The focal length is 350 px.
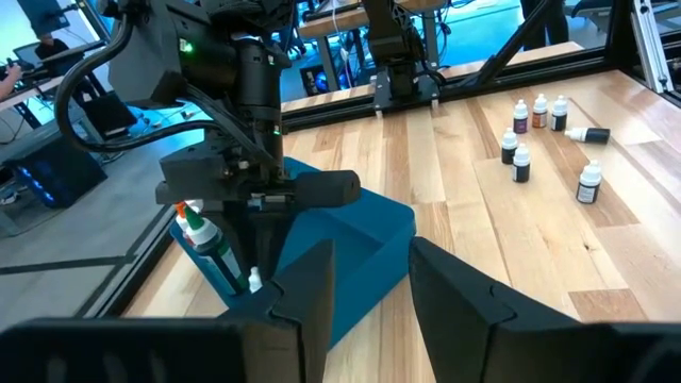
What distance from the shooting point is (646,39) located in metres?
0.52

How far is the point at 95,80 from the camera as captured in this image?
145.33 inches

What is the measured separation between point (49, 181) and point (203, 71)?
11.390 ft

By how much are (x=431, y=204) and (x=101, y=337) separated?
421 millimetres

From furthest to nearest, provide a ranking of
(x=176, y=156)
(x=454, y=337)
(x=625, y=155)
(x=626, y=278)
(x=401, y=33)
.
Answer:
1. (x=401, y=33)
2. (x=625, y=155)
3. (x=626, y=278)
4. (x=176, y=156)
5. (x=454, y=337)

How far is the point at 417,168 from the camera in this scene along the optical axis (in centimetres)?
50.7

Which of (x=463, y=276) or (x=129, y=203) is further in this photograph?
(x=129, y=203)

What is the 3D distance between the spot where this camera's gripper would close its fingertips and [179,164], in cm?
17.9

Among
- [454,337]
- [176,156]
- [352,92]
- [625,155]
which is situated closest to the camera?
[454,337]

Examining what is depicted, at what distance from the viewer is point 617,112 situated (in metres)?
0.49

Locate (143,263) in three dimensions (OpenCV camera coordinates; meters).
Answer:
(-0.273, 0.094, 0.469)

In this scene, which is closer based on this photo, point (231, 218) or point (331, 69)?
point (231, 218)

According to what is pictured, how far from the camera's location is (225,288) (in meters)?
0.38

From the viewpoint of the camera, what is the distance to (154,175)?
295.2cm

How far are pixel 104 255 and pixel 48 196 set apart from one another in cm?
128.6

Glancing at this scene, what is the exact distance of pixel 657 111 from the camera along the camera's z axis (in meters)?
0.47

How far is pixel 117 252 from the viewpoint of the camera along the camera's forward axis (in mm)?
2121

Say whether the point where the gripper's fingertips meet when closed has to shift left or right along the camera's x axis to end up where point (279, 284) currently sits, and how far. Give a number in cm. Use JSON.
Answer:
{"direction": "left", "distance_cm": 2.4}

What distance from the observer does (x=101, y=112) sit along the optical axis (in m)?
3.69

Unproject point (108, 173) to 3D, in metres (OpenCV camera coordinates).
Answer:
(-2.254, -0.199, 3.282)

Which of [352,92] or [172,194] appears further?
[352,92]

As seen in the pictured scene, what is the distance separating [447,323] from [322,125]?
0.67 meters

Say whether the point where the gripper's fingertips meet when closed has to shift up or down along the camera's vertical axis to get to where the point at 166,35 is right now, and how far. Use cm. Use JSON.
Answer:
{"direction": "up", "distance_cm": 11.8}

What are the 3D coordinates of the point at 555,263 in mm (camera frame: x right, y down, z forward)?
(201, 65, 322)

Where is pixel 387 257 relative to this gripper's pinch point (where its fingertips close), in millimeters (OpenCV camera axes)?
(31, 39, 205)

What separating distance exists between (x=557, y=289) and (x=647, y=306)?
6.1cm

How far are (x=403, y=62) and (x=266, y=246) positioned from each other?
0.47m
